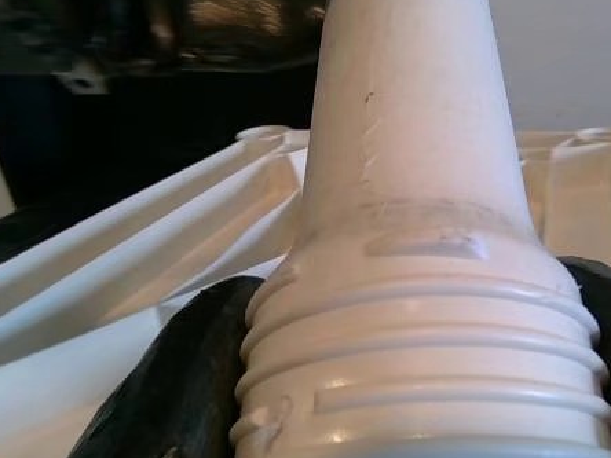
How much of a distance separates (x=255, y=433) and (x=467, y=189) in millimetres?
40

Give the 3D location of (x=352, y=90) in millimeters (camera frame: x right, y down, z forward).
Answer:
(8, -22, 89)

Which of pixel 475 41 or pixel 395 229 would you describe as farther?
pixel 475 41

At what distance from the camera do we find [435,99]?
8.2 centimetres

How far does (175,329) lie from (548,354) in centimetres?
4.6

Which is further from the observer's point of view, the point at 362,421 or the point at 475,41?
the point at 475,41

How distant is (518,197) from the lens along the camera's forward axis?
0.254ft

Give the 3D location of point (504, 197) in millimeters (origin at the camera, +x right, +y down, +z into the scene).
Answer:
(27, -4, 74)

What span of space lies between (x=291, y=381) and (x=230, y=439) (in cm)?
1.2

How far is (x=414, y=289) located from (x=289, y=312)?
0.01 meters

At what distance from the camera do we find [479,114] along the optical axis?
0.08 meters

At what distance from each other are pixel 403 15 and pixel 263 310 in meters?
0.06

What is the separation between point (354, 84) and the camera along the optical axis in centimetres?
8.9

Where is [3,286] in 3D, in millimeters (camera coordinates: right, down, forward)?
(-156, 30, 305)

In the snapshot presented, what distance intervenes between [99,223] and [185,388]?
32.2cm

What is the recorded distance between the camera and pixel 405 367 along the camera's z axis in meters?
0.06

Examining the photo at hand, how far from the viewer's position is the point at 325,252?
69 millimetres

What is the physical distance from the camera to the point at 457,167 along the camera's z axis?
74 millimetres

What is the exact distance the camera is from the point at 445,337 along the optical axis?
0.186ft

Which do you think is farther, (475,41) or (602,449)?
(475,41)

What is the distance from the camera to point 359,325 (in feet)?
0.20
